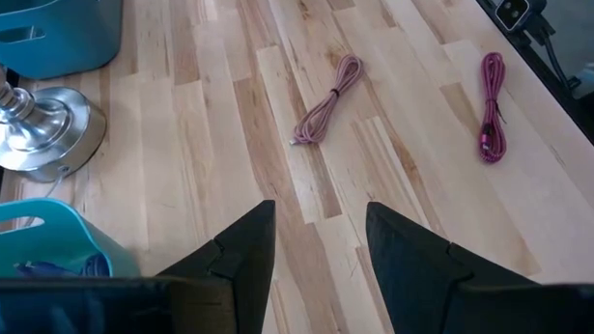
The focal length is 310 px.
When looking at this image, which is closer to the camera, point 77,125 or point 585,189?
point 585,189

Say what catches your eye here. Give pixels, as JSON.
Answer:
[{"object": "magenta cable", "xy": [489, 105]}, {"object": "pink cable", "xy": [327, 103]}]

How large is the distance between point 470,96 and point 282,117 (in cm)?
25.7

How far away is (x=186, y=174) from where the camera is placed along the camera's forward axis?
397 mm

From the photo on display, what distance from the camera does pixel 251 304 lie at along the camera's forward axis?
68 millimetres

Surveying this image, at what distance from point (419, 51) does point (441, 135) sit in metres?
0.145

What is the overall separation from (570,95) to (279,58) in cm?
39.9

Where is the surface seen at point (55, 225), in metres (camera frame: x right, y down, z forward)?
(-0.226, 0.055, 0.290)

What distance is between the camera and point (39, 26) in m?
0.390

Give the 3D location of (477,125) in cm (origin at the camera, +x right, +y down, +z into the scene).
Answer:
(23.3, -5.4, 40.1)

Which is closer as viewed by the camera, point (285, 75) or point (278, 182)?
point (278, 182)

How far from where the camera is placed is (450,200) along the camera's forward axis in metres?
0.360

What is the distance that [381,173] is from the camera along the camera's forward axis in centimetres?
38.1

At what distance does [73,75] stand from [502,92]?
2.076ft

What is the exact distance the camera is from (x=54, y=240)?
31.2 centimetres

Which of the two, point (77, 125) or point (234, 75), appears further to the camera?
point (234, 75)

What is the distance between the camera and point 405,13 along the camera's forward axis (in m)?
0.496

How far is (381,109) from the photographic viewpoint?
0.421 meters
